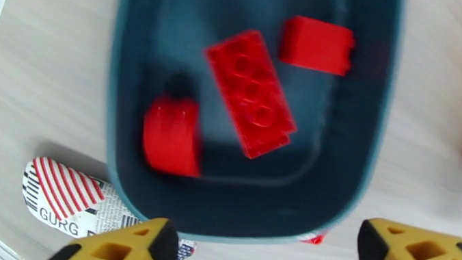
How wide is the long studded brick seen at (251, 94) from the gripper's point of view? Report lengths in cm. A rough figure will do.
3
Estimate the distance between the camera and the long studded brick seen at (251, 94). Report lengths in cm. A rough figure will do.
17
